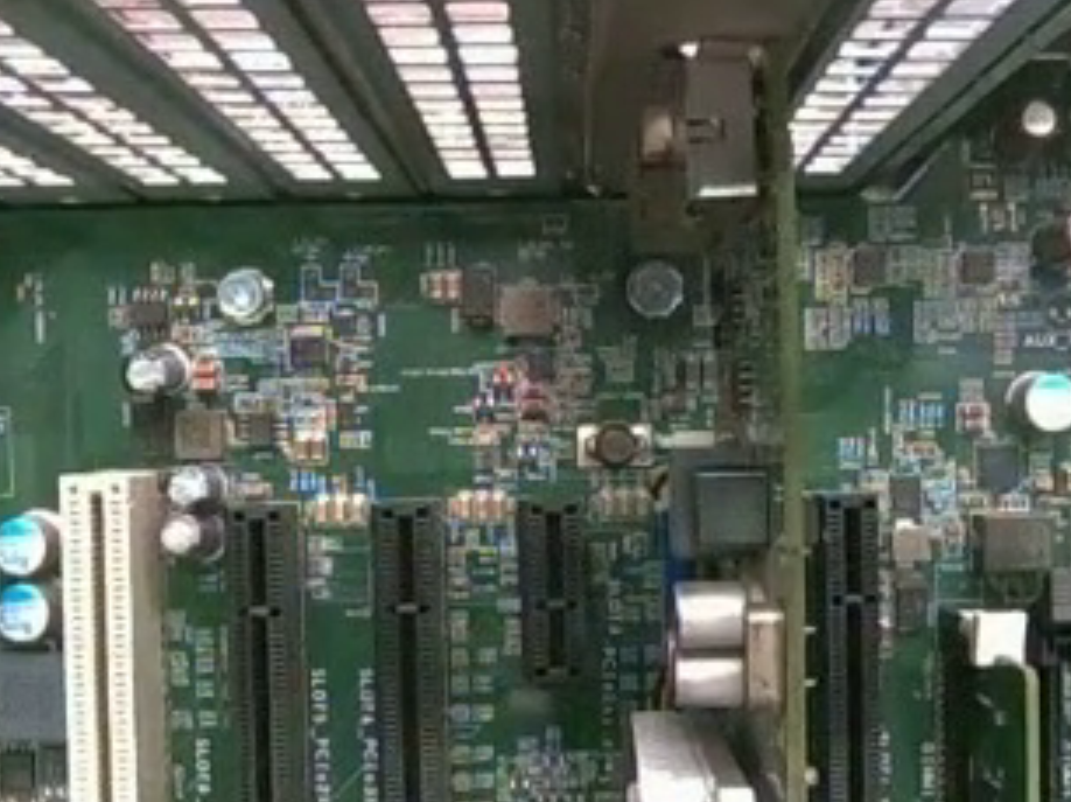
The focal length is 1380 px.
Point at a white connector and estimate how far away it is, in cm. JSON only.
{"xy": [110, 513], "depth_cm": 18.2}
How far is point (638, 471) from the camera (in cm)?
19.7
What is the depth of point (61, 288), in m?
0.195
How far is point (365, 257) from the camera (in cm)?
19.6
